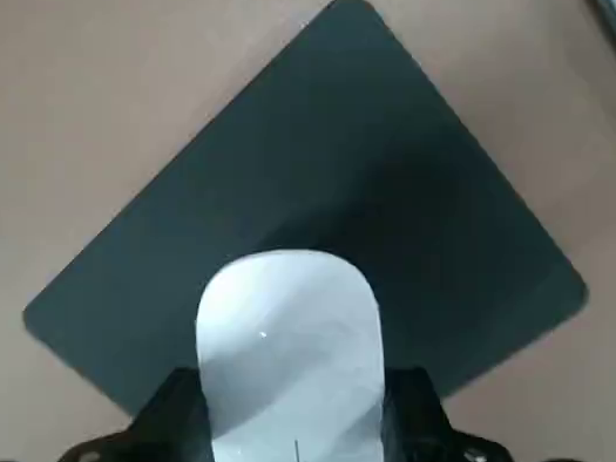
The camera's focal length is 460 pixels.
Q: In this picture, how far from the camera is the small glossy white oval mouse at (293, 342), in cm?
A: About 12.8 centimeters from the camera.
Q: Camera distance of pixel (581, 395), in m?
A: Somewhere near 0.206 meters.
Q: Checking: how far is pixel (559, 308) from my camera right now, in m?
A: Roughly 0.193 meters.
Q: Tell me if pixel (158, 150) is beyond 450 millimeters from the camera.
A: nope
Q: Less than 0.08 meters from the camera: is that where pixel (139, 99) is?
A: nope
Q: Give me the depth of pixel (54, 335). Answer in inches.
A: I'd estimate 8.5 inches.
